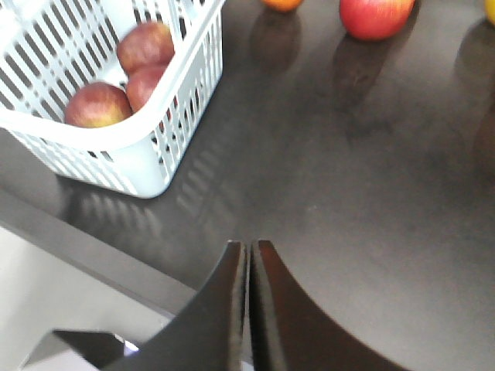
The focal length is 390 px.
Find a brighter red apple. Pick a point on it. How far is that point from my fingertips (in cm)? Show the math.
Where the fingertips would meet: pixel (248, 271), depth: about 12.0 cm
Brighter red apple: pixel (370, 19), depth: about 46.6 cm
Forward = object depth - fingertip depth = 46.6 - 12.0 = 34.6 cm
Right of the fingertips: about 14.5 cm
Down from the fingertips: about -21.6 cm
Straight-line distance = sqrt(forward^2 + right^2 + down^2) = sqrt(34.6^2 + 14.5^2 + (-21.6)^2) = 43.3 cm
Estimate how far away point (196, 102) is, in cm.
41.3
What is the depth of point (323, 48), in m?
0.519
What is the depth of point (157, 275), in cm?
31.6
